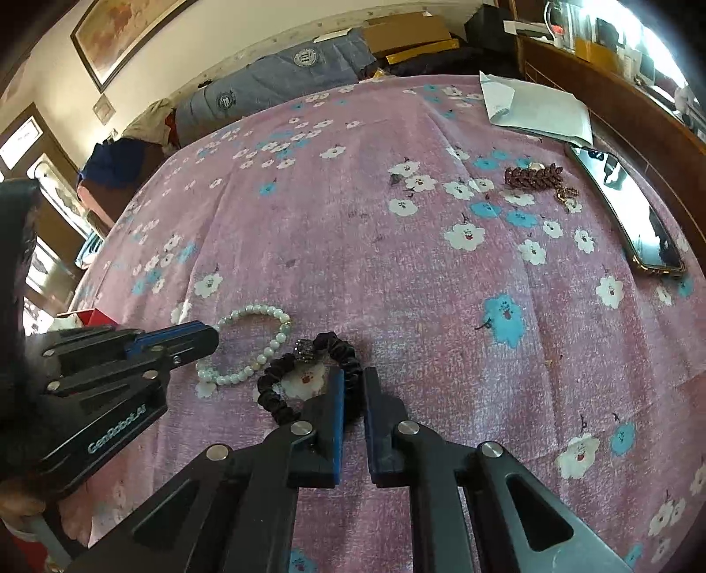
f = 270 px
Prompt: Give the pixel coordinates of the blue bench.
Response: Not found.

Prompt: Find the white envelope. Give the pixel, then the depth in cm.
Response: (536, 108), 20.4 cm

